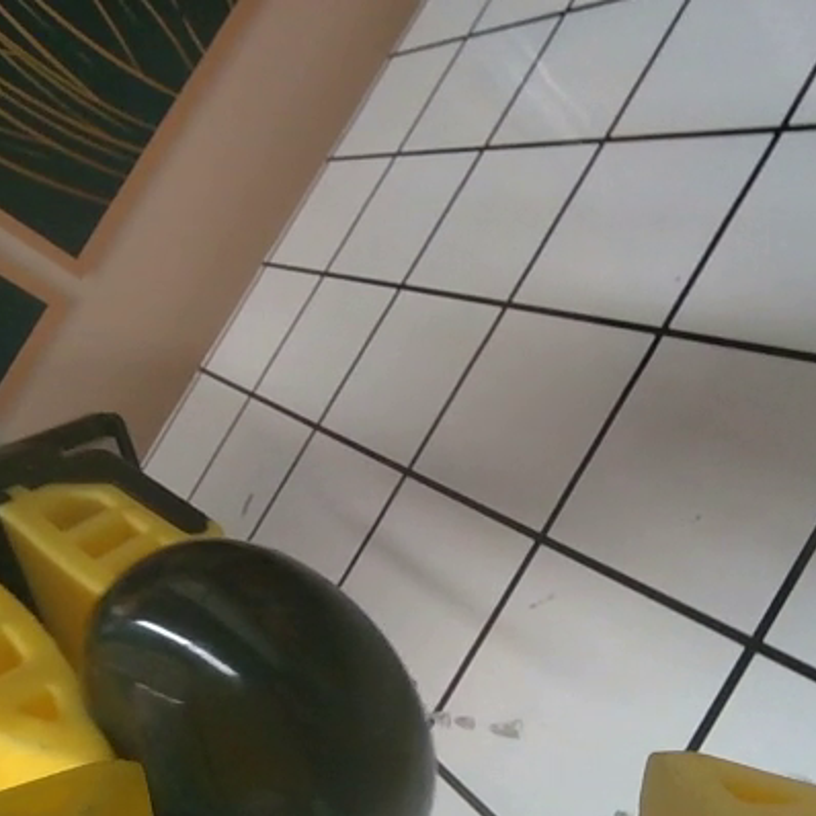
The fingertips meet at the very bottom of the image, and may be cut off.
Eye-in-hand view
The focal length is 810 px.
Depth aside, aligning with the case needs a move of 1.4 cm to the left and 1.4 cm up.
